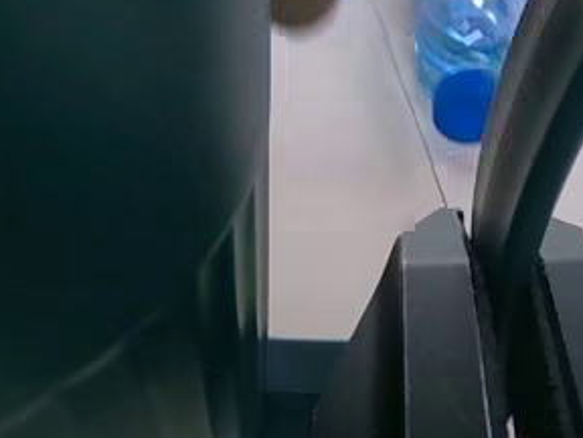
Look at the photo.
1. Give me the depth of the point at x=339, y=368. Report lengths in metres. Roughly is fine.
0.07 m
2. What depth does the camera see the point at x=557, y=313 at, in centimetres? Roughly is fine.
7 cm
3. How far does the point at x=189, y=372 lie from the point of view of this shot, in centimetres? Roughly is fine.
8 cm
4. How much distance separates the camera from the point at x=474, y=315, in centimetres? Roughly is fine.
7 cm
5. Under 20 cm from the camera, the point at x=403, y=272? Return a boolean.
True
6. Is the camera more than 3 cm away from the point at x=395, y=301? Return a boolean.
True
